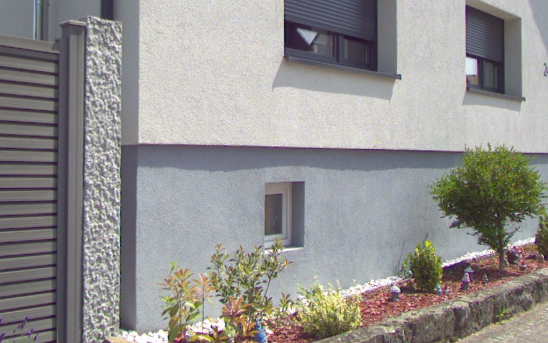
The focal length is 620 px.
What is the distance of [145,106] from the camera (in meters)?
4.42

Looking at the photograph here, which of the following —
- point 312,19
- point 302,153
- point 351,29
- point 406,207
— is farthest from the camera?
point 406,207

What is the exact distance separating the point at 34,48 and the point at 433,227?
5.81 meters

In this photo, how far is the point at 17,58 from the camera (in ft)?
9.97

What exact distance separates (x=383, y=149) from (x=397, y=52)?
1.09m

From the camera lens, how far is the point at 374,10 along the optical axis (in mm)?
7251

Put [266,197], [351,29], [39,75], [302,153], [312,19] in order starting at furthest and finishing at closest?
[351,29] → [312,19] → [302,153] → [266,197] → [39,75]

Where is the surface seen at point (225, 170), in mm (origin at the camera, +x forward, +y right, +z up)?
(5099, -408, 12)

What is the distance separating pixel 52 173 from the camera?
325cm

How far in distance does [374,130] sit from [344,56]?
838mm

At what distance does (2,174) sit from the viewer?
3.01 meters

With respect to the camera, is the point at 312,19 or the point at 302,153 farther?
the point at 312,19

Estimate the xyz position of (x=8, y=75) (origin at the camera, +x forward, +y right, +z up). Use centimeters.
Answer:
(299, -135, 47)

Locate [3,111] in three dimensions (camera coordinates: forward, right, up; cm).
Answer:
(299, -137, 29)

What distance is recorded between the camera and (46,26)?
519 cm

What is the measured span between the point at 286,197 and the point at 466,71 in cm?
373

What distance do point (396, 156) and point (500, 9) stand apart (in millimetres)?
3789

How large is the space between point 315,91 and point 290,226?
4.13ft

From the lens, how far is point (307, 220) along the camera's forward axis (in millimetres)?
5976

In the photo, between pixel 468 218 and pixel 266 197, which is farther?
pixel 468 218

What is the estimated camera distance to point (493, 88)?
32.6 ft

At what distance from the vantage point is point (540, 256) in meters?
8.27

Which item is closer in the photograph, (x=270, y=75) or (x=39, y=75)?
(x=39, y=75)
